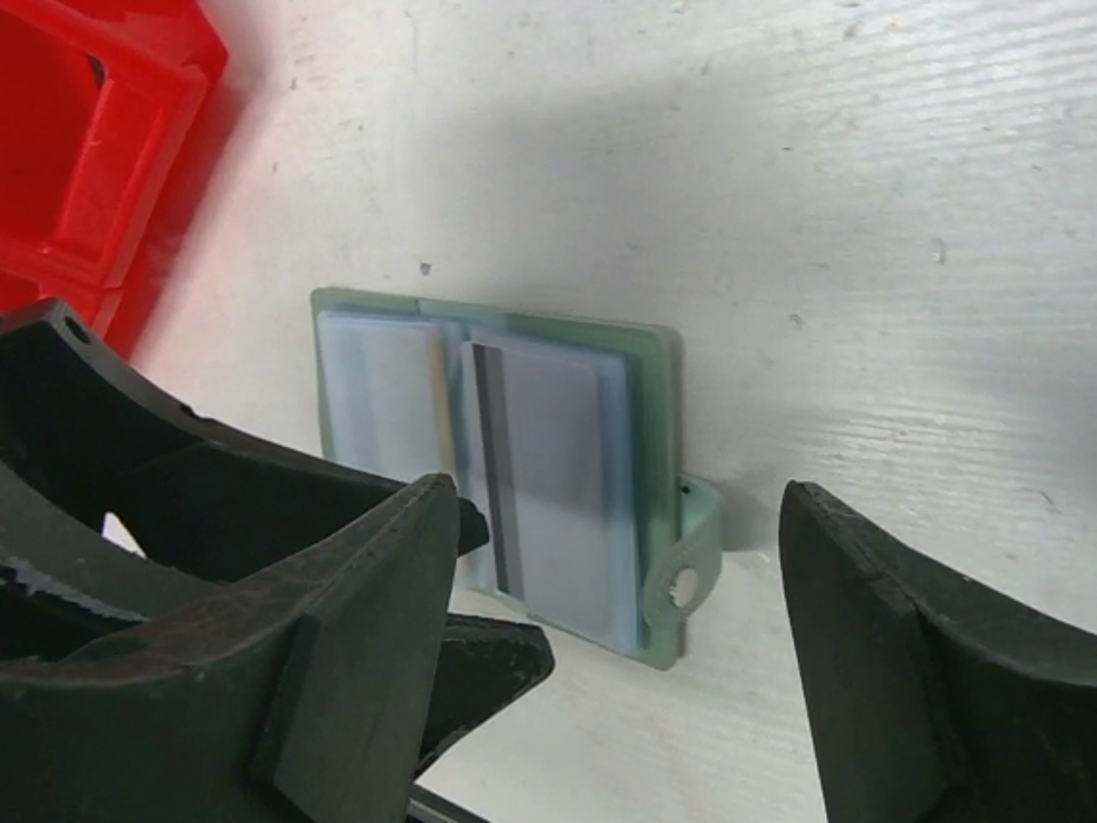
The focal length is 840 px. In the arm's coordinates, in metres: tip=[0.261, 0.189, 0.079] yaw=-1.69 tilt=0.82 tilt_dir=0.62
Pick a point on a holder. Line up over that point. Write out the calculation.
Holder: pixel (499, 451)
Spot straight below the gripper: (794, 392)
Gap right in the image ≈ -0.097 m
Gap up in the image ≈ -0.037 m
Image right, in the arm's axes = (cos(yaw), sin(yaw)) = (cos(-1.69), sin(-1.69)) = (-0.119, -0.993)
Image up, in the arm's axes = (-sin(yaw), cos(yaw)) = (0.993, -0.119)
Move = gap right × image right + gap up × image up = -0.097 × (-0.119, -0.993) + (-0.037) × (0.993, -0.119) = (-0.025, 0.101) m
Goal = tip + move = (0.261, 0.189) + (-0.025, 0.101) = (0.236, 0.290) m
Length of the move = √((-0.025)² + 0.101²) = 0.104 m
Lined up before the move (within 0.02 m)? 0.104 ≥ 0.02, so no
